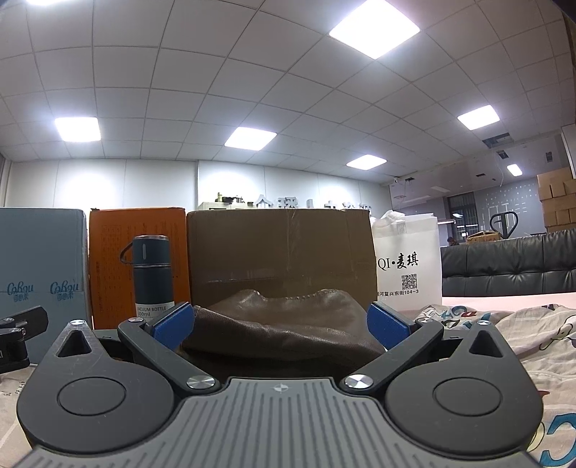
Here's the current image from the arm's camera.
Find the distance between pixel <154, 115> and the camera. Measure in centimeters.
255.2 centimeters.

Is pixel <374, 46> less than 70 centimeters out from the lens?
Nope.

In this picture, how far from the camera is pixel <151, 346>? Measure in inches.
2.7 inches.

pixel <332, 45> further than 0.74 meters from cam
Yep.

